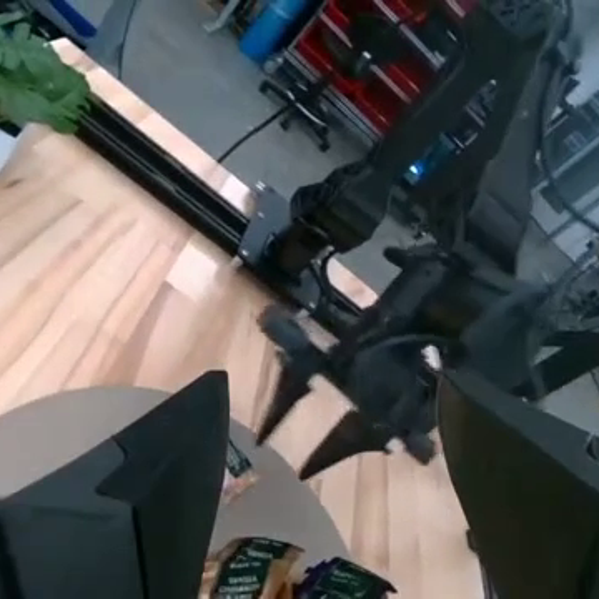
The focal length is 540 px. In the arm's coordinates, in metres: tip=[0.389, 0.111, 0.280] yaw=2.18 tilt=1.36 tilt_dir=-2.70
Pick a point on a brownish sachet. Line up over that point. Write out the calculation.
Brownish sachet: pixel (247, 568)
Where the gripper would land: below the image
Gap right in the image ≈ 0.130 m
Gap up in the image ≈ 0.102 m
Image right, in the arm's axes = (cos(yaw), sin(yaw)) = (cos(2.18), sin(2.18)) = (-0.572, 0.820)
Image up, in the arm's axes = (-sin(yaw), cos(yaw)) = (-0.820, -0.572)
Move = gap right * image right + gap up * image up = 0.130 * (-0.572, 0.820) + 0.102 * (-0.820, -0.572) = (-0.158, 0.048) m
New position = tip + move = (0.389, 0.111) + (-0.158, 0.048) = (0.231, 0.159) m
Length of the move = sqrt((-0.158)^2 + 0.048^2) = 0.165 m
Lined up before the move (within 0.02 m)? 0.165 >= 0.02, so no
